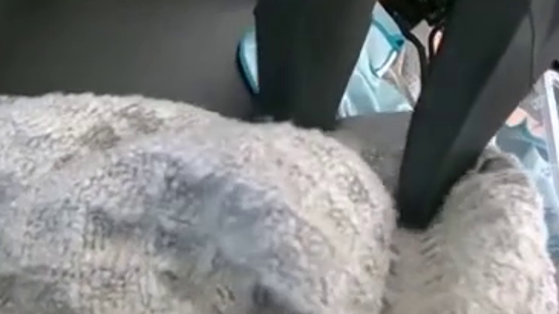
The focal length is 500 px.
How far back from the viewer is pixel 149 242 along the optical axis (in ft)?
0.228

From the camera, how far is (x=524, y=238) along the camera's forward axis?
0.257 feet

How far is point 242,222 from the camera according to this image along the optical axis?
66 millimetres

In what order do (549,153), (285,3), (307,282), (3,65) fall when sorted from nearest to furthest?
(307,282) → (285,3) → (3,65) → (549,153)

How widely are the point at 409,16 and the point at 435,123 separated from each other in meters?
0.542

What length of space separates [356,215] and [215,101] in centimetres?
37.7

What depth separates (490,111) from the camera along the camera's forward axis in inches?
3.59

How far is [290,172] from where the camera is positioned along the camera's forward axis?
7.1 cm

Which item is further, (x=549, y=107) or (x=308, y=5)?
(x=549, y=107)

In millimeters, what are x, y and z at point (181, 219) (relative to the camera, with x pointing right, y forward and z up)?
(-14, 70, -9)

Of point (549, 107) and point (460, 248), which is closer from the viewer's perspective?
point (460, 248)

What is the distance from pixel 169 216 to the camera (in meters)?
0.070

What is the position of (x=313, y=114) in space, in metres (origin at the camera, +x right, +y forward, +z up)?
(0.007, 0.116, 0.010)

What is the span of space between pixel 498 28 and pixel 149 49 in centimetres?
36.8

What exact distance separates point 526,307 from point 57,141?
0.074 meters

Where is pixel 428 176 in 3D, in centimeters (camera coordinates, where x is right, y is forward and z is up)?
(2.6, 8.9, -0.4)

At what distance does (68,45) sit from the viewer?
370 millimetres

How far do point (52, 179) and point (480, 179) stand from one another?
71 millimetres

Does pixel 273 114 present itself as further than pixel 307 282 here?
Yes

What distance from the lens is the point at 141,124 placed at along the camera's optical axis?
0.082 m

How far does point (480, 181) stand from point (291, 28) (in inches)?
1.96

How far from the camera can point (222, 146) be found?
74mm

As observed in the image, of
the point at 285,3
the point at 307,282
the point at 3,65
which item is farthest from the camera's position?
the point at 3,65
